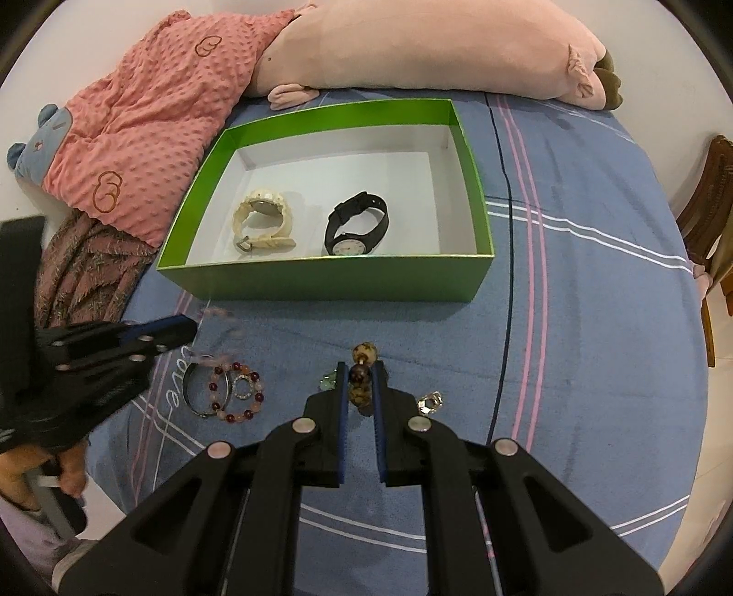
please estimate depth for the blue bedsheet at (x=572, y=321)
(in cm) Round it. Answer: I'd say 20 centimeters.
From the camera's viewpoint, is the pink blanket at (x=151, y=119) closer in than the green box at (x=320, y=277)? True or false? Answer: false
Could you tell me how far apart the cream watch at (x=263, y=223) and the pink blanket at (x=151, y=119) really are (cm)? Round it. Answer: Roughly 31 centimeters.
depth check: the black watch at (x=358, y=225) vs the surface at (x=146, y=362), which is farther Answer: It would be the black watch at (x=358, y=225).
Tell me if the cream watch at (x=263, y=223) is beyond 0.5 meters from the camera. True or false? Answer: false
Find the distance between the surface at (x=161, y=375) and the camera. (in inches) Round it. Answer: 10 inches or so.
